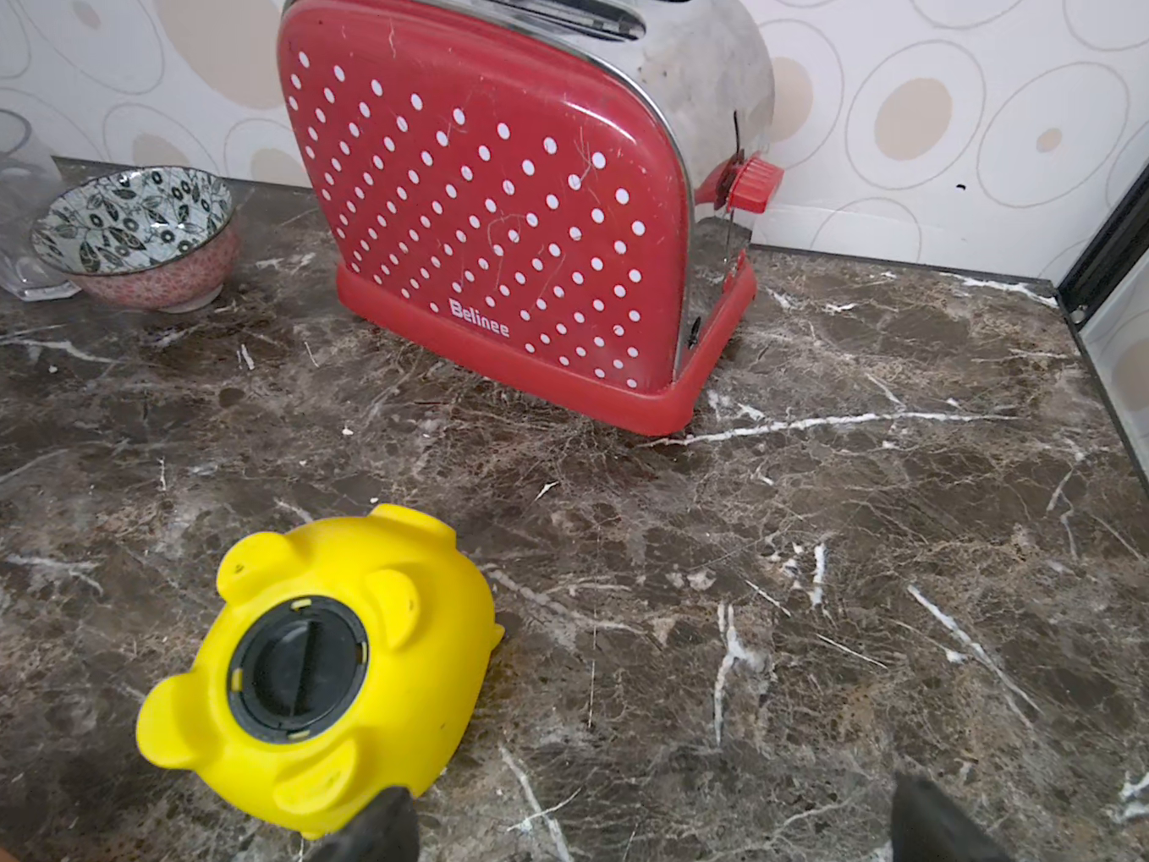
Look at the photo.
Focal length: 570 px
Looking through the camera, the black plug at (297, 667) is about 20 cm away.
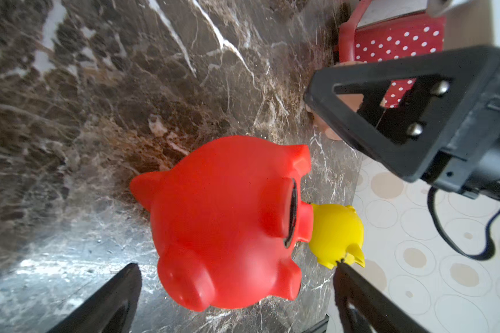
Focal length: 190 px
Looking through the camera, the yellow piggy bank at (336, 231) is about 37 cm away.
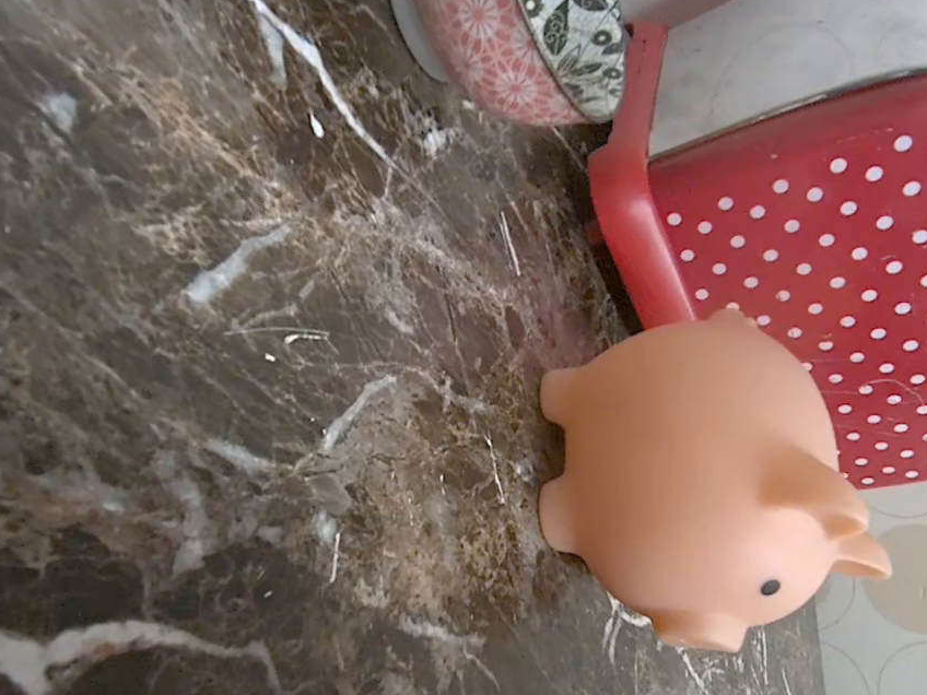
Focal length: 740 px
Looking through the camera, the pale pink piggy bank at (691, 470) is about 26 cm away.
